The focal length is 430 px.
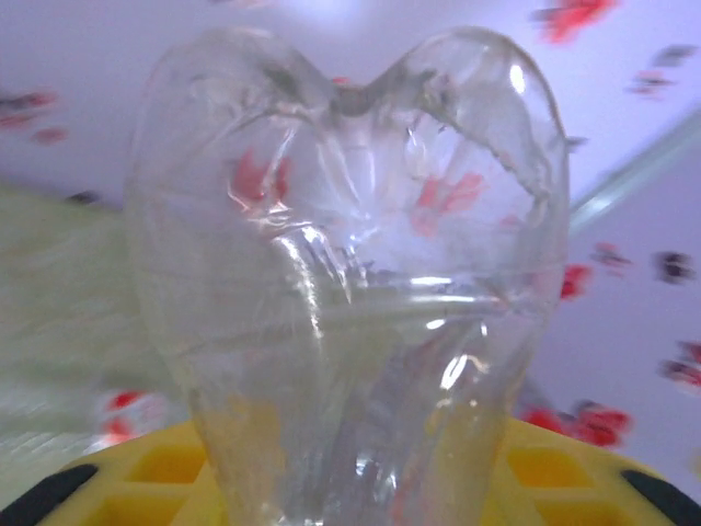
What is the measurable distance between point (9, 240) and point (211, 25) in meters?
0.332

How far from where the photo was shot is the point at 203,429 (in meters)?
0.076

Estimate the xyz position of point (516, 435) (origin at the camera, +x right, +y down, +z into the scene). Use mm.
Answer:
(29, 30, 75)

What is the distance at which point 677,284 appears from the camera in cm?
72.2

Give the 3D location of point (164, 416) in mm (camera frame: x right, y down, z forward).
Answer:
(-180, 149, 413)

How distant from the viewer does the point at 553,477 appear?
2.67 inches

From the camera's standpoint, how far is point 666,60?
2.092ft

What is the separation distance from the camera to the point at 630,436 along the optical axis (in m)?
0.728

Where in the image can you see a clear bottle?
[351,286]

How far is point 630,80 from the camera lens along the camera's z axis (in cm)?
65.1

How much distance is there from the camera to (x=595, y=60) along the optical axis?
610mm

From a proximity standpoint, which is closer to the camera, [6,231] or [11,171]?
[6,231]

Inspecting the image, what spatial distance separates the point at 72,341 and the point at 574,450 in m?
0.520

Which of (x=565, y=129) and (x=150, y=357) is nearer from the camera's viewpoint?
(x=150, y=357)

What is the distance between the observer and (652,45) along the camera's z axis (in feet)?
2.008

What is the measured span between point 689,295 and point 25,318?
0.939 metres

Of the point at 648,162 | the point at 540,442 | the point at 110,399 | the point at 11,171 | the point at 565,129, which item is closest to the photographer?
the point at 540,442

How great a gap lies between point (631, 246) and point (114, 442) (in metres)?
0.859
